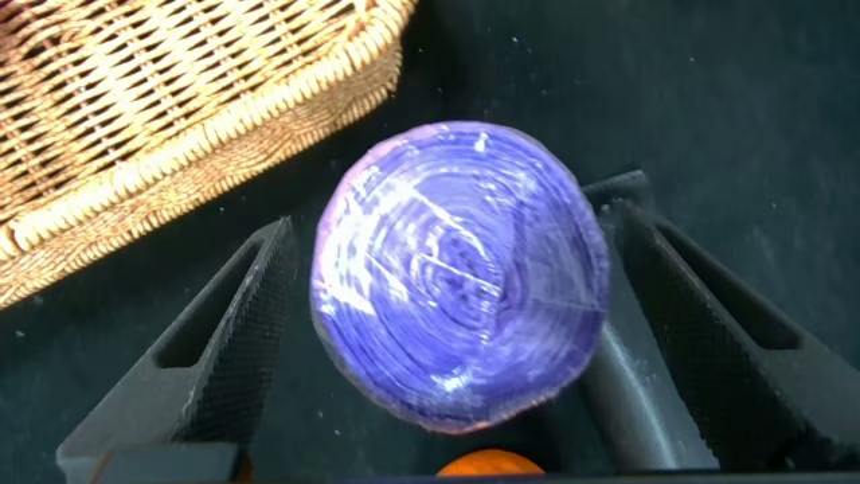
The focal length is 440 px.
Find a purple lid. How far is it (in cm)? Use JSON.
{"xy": [457, 274], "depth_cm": 8.5}
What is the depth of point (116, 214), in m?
0.159
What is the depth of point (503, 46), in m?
0.187
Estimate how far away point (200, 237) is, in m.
0.193
